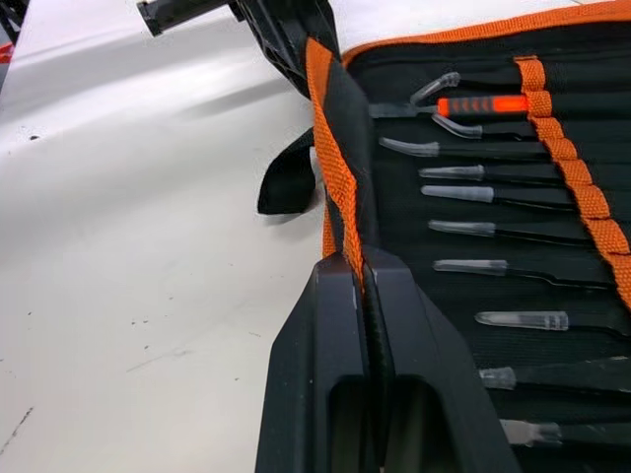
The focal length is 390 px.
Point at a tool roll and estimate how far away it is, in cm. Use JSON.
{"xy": [474, 145], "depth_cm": 16.7}
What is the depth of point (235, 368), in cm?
12.6
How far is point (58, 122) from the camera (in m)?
0.241
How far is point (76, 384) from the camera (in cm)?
12.8
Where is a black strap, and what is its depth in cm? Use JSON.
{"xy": [288, 186], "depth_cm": 16.3}
